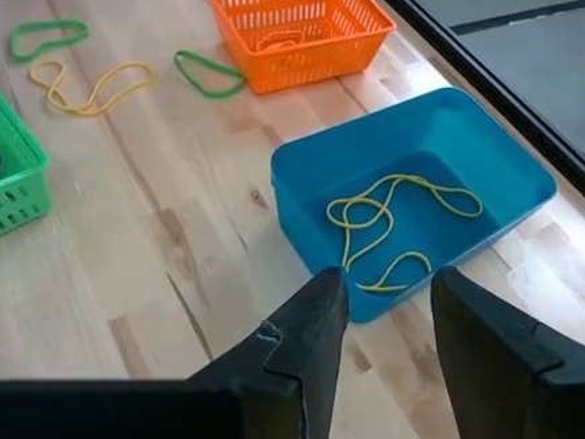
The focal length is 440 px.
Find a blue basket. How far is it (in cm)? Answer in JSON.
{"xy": [316, 231], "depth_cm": 26.5}
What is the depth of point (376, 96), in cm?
44.1
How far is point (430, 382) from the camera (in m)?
0.293
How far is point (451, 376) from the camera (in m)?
0.090
